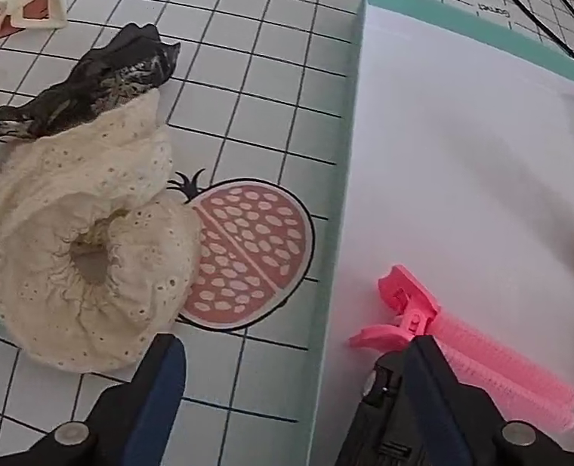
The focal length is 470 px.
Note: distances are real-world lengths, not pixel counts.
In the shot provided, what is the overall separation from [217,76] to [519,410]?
209 millimetres

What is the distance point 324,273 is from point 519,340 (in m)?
0.100

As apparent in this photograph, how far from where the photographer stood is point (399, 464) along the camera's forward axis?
141 mm

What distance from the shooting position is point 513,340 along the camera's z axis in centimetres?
19.2

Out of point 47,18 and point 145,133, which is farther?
point 47,18

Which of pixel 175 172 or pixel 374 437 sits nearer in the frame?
pixel 374 437

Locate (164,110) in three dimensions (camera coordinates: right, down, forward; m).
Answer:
(-0.059, -0.059, 0.213)

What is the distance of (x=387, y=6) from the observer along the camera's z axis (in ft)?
0.796

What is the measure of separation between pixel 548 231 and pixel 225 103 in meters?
0.181

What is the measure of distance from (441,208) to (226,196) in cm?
10.0

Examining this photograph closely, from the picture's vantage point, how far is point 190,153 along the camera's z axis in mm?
206

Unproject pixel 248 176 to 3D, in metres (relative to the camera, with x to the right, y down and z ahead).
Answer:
(-0.017, -0.025, 0.206)

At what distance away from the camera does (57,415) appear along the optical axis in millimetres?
152

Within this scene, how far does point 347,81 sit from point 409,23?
6.9 centimetres

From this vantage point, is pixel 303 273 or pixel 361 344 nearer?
pixel 361 344

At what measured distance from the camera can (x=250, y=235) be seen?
0.639 ft

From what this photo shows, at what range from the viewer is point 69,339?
15.2cm

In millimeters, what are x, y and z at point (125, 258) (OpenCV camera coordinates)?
(-57, 9, 157)

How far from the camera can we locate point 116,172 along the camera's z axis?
0.144 m

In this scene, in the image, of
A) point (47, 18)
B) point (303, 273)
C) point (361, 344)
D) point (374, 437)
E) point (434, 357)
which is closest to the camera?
point (434, 357)

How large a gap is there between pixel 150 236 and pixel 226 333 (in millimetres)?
48

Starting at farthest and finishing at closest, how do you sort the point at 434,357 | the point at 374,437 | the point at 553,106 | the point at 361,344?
the point at 553,106
the point at 361,344
the point at 374,437
the point at 434,357

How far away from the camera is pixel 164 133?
15.8 centimetres
